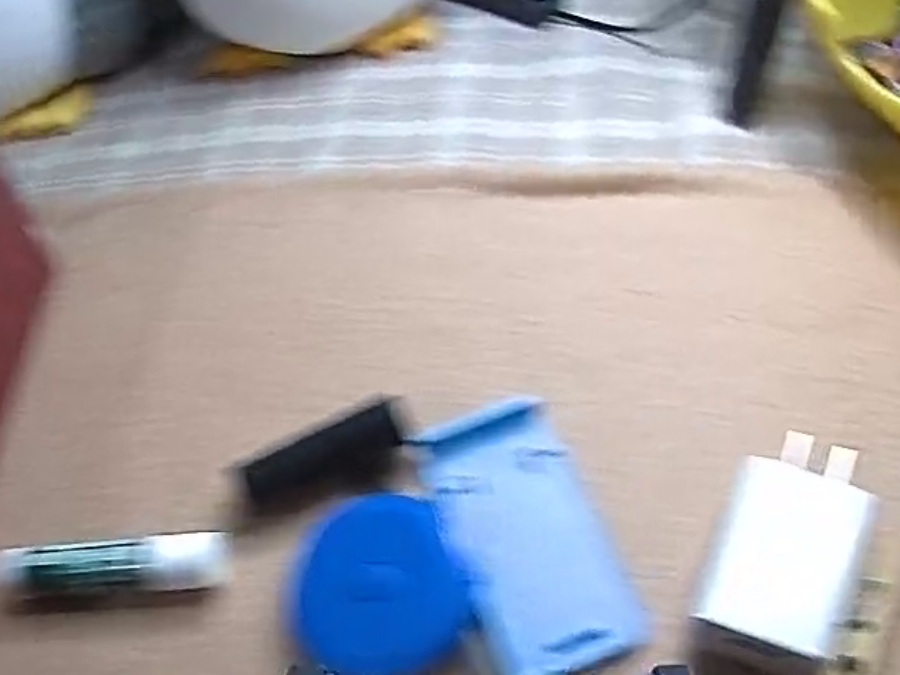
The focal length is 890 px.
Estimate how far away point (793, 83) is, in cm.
32.5
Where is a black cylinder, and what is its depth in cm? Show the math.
Pixel: (320, 450)
Endpoints: (236, 503), (410, 428)
Span in the image = √((410 − 236)² + (503 − 428)²) = 189 px
Physical span ≈ 5.4 cm
Distance from the camera = focal length × physical span ÷ span in the image = 890 × 5.4 ÷ 189 = 25.4 cm
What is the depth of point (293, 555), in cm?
24.3
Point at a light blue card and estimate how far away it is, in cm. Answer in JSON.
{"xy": [541, 542], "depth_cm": 23.3}
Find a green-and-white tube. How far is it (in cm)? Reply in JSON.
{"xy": [113, 567], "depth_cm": 23.1}
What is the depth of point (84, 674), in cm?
23.0
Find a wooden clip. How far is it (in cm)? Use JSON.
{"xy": [862, 657], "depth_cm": 19.9}
